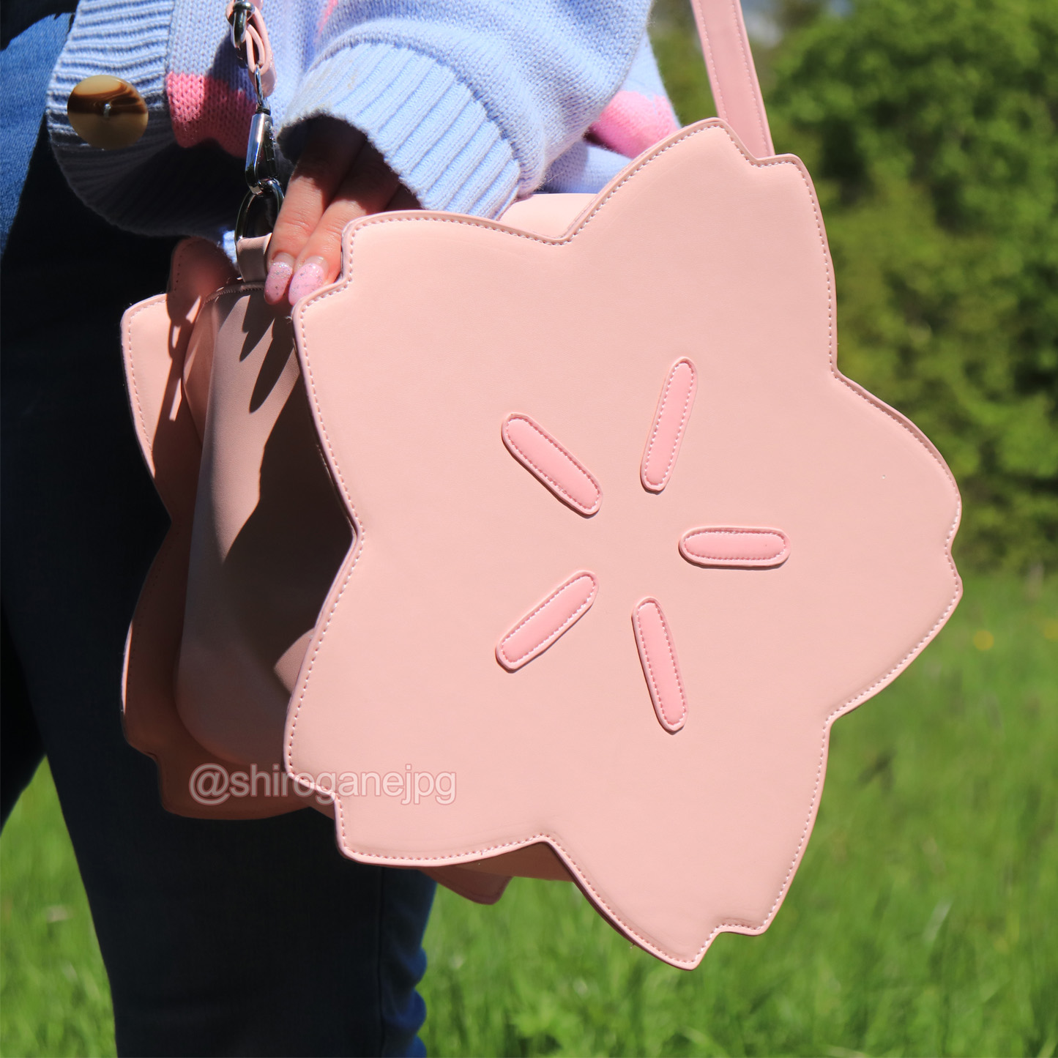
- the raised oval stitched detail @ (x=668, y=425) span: 4.9 cm
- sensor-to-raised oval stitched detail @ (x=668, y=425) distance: 61.0 cm
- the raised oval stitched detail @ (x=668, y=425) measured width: 1.1 cm
